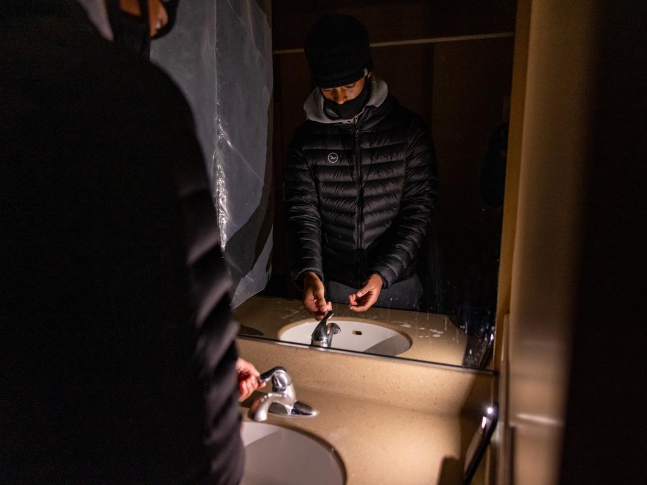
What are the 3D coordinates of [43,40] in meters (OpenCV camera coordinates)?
(-0.21, -0.15, 0.32)

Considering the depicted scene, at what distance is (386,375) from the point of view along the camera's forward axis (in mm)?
993

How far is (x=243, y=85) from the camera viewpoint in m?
0.95

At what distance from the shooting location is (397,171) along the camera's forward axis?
87 cm

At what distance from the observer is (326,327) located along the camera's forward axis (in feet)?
3.29

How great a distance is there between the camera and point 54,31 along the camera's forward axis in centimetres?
32

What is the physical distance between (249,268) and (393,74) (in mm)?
546

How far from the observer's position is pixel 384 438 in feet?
2.93

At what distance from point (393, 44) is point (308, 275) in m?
0.52

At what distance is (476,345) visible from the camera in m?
0.93

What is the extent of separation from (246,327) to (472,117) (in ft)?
2.42

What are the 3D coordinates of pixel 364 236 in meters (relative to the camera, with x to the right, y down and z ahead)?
(0.09, -0.01, 0.91)

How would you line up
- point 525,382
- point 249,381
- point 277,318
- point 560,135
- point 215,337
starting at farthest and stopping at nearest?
point 277,318 → point 249,381 → point 525,382 → point 215,337 → point 560,135

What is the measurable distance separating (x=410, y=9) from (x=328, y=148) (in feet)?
1.01

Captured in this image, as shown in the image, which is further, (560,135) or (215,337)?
(215,337)

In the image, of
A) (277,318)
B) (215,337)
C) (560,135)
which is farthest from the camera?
(277,318)

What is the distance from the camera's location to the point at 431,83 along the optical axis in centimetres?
80

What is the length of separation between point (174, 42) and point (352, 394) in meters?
0.89

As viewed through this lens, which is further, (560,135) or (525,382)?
(525,382)

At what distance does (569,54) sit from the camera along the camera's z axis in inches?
11.0

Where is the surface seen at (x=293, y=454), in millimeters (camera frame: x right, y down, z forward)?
(-69, 480, 951)

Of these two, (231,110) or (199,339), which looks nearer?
(199,339)

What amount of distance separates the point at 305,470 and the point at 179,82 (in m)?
0.89
